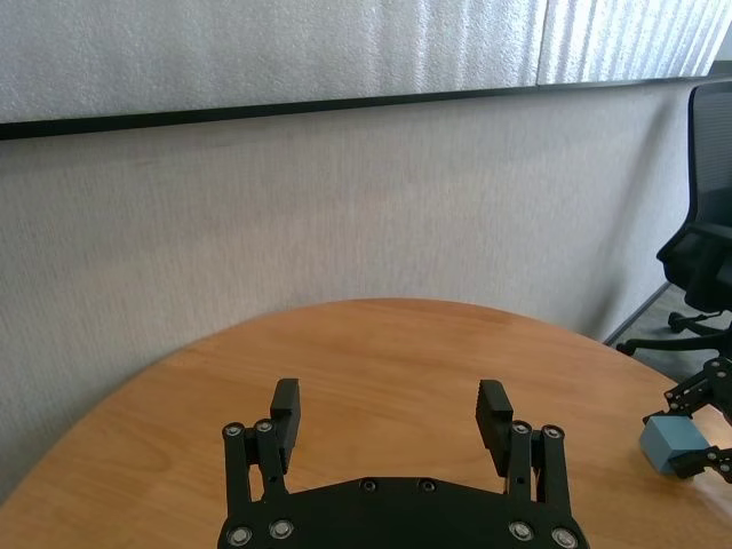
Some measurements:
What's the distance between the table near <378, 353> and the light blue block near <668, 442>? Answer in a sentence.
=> I get 26.7 cm.
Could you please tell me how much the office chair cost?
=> I'm afraid the photo can't show what the chair cost.
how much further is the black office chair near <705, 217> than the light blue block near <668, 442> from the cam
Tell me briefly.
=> 106.6 cm.
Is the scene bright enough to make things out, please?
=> Yes, it's well lit.
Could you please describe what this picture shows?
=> A black two-fingered gripper is open over a round-edged wooden table, with a second black gripper at the right holding a light blue block, and a black office chair near a pale wall behind.
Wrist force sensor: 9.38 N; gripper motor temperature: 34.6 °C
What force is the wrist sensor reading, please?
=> 9.38 N
